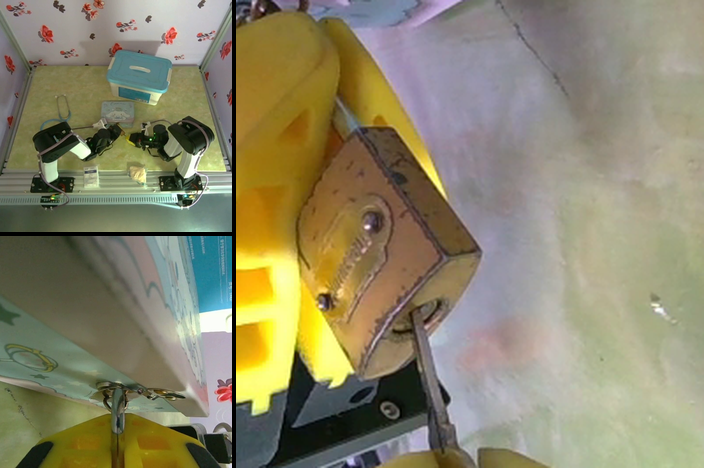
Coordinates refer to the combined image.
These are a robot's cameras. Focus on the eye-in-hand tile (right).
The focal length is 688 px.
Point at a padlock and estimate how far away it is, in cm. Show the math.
Position in the image: (381, 252)
Edge pixels: (320, 172), (431, 329)
Span in the image = sqrt((431 - 320)^2 + (329 - 172)^2) = 192 px
Actual span: about 2.9 cm
Depth = focal length * actual span / span in the image = 688 * 2.9 / 192 = 10.4 cm
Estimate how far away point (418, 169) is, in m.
0.098
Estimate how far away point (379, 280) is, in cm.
9.5
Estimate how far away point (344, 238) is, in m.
0.100
